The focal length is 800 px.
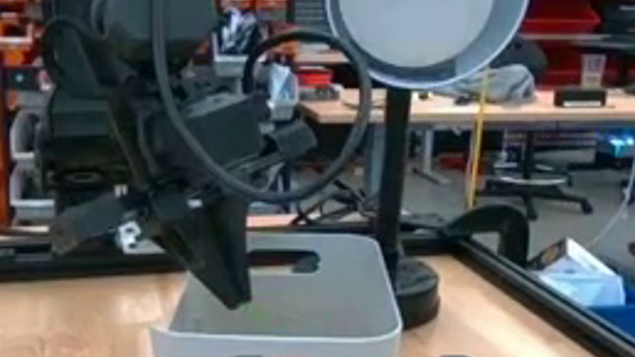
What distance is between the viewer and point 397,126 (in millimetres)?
736

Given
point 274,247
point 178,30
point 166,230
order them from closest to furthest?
point 178,30, point 166,230, point 274,247

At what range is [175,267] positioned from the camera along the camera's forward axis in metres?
0.748

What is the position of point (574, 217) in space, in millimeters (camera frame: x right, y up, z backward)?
(1241, -201, -3946)

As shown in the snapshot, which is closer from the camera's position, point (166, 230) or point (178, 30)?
point (178, 30)

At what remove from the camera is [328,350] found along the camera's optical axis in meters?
0.405

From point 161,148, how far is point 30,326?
225 mm

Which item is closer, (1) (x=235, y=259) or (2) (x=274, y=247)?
(1) (x=235, y=259)

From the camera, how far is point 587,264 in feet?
8.282

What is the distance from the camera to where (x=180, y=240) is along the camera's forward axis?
0.503 metres

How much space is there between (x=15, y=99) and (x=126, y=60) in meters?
2.293

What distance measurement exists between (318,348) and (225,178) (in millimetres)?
113

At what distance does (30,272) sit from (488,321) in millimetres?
407

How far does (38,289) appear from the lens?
27.25 inches

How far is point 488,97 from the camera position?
2698mm

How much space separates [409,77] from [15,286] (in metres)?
0.406

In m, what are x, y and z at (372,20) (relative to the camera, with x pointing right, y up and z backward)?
(0.035, 0.101, -0.534)

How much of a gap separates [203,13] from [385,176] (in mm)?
343

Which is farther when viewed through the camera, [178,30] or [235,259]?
[235,259]

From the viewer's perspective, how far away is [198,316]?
561mm

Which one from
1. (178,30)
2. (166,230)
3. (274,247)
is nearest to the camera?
(178,30)

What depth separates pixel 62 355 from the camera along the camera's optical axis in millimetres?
558

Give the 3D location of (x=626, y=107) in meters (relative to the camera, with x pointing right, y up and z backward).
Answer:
(0.990, 0.223, -2.660)
